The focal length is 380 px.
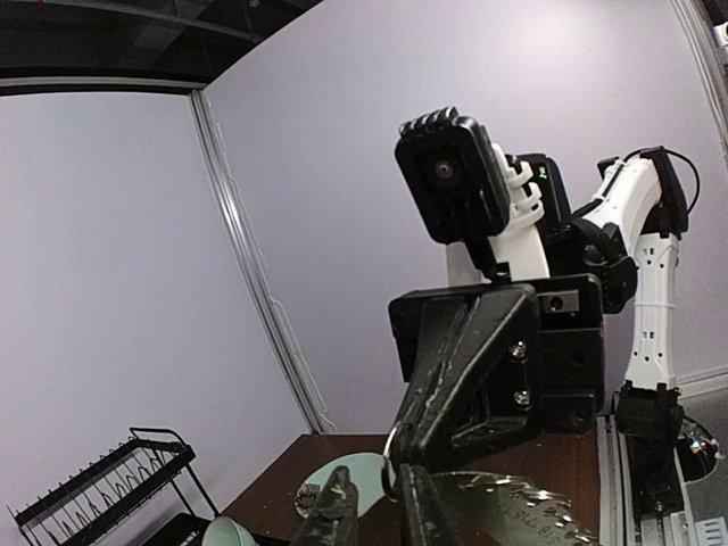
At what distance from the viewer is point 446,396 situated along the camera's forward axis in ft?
0.368

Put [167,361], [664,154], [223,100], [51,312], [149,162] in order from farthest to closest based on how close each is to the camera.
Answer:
[223,100] → [149,162] → [167,361] → [51,312] → [664,154]

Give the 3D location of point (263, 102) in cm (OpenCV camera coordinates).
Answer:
(-25.3, -41.1, 77.8)

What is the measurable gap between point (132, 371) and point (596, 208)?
0.760m

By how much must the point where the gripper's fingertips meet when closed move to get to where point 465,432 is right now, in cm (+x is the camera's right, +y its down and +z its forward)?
(3.2, 0.2, 3.6)

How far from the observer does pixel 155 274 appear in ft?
2.289

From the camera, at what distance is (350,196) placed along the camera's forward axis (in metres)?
0.752

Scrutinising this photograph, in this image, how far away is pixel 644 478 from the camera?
1.291 feet

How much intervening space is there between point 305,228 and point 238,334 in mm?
294

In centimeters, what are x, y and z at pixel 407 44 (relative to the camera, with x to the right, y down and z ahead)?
(6.0, -43.7, 60.6)

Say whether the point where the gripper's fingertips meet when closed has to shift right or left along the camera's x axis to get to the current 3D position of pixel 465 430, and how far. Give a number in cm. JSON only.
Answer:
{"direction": "right", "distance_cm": 3.3}

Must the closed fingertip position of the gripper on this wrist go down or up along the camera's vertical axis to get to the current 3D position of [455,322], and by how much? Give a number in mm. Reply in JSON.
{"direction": "up", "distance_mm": 37}

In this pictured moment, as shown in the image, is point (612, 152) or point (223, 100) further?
point (223, 100)

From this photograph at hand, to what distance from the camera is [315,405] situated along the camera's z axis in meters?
0.960

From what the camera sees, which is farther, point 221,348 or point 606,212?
point 221,348

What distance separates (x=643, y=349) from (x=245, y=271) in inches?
33.08

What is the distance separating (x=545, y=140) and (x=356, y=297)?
48.8 centimetres

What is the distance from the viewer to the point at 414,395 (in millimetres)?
118

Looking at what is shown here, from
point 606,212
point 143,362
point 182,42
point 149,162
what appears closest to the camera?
point 606,212

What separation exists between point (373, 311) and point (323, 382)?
0.861 feet

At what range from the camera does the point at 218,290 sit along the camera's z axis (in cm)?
83.2

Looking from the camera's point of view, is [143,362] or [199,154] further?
[199,154]

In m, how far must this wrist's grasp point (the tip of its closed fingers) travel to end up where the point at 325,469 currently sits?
0.702

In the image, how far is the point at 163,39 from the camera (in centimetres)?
216.0

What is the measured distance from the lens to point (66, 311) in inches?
20.41

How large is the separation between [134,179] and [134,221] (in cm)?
9.7

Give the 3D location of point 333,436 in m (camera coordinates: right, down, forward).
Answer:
(-0.100, 0.368, 0.873)
